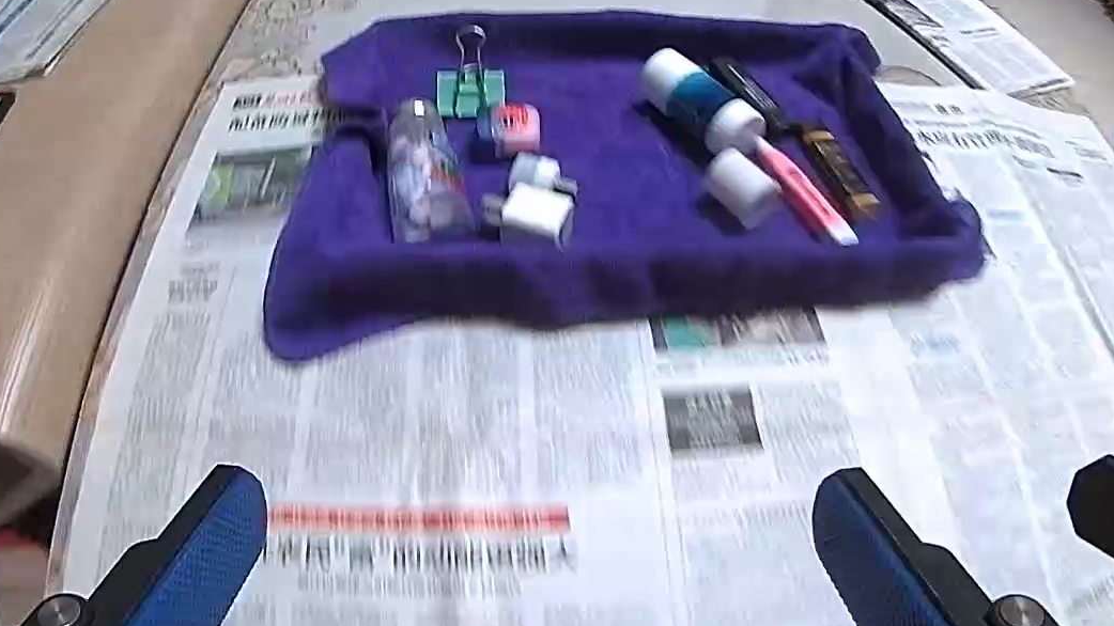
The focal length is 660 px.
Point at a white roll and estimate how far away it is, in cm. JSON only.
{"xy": [738, 182], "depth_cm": 32.6}
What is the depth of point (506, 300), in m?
0.295
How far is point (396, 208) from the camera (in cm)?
31.4
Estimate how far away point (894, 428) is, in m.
0.274
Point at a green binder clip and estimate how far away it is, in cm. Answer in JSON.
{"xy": [470, 90], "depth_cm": 38.3}
